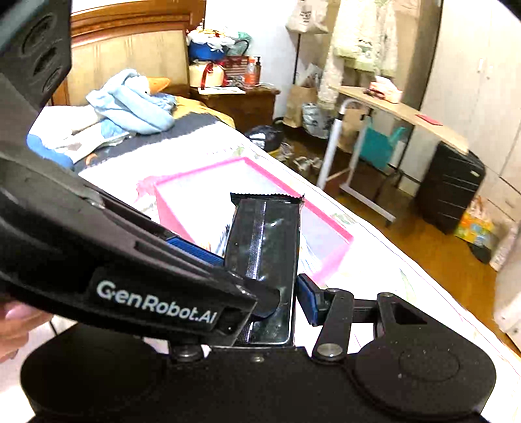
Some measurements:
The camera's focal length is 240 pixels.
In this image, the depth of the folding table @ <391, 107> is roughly 75.5 cm.
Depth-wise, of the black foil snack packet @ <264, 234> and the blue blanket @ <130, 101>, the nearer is the black foil snack packet.
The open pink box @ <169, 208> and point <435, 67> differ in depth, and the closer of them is the open pink box @ <169, 208>.
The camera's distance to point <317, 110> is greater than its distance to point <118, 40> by 74.9 cm.
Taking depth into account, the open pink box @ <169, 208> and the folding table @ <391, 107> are 87.6 cm apart.
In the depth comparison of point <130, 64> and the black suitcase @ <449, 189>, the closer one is point <130, 64>.
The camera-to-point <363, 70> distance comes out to 112.6 cm.
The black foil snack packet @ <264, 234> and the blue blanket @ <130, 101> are 85.9 cm apart.
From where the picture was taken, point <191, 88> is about 110.1 cm away.
